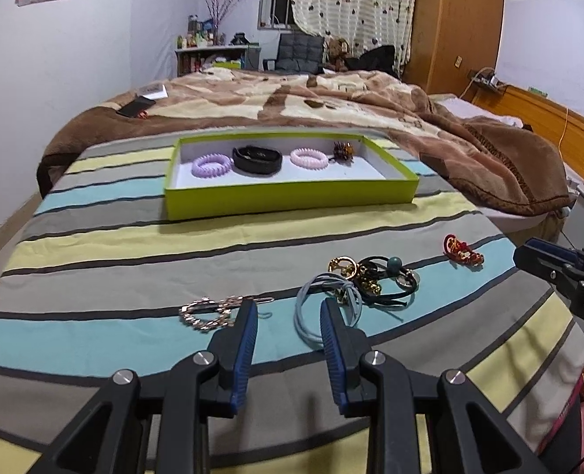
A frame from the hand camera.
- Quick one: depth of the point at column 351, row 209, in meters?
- 0.279 meters
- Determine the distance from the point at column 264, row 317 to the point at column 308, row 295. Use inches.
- 1.4 inches
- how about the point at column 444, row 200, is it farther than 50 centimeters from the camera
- No
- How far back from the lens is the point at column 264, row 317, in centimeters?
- 17.0 centimeters
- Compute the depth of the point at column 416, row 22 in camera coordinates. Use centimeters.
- 167.1 centimeters
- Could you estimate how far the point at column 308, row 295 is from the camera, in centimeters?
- 18.9 centimeters
